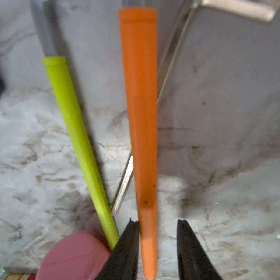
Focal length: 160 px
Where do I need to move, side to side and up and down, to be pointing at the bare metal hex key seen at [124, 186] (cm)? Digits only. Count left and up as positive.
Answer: +2.1, +2.2
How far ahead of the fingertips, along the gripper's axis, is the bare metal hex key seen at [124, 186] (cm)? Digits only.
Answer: 1.0
